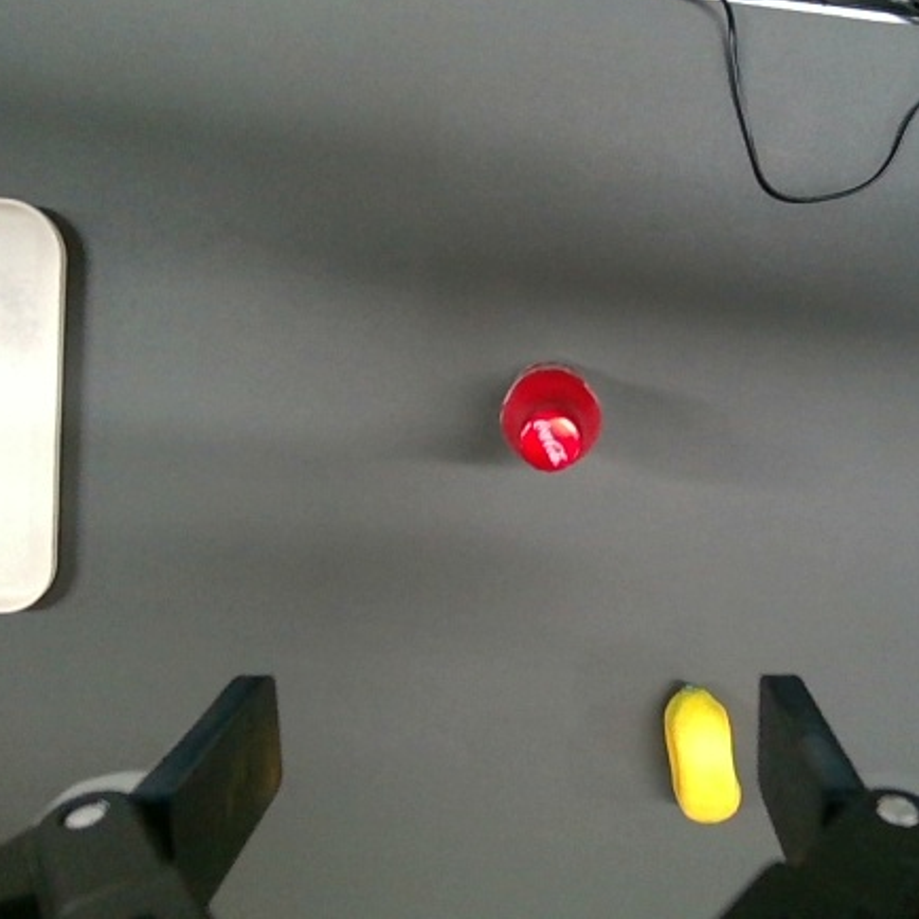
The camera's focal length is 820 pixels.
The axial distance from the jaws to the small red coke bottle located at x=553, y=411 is 21 cm.
